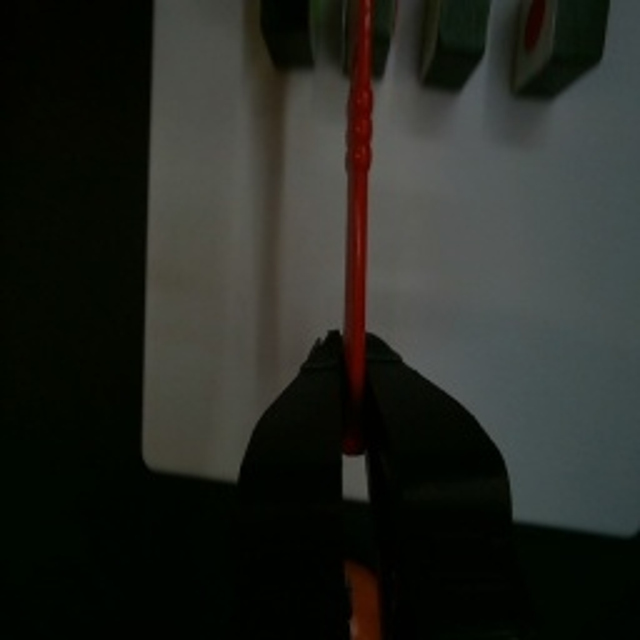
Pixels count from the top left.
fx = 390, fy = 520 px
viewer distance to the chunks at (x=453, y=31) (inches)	5.7
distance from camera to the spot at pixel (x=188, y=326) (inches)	7.6
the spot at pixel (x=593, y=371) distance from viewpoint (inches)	7.2
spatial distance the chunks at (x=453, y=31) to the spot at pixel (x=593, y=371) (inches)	5.2
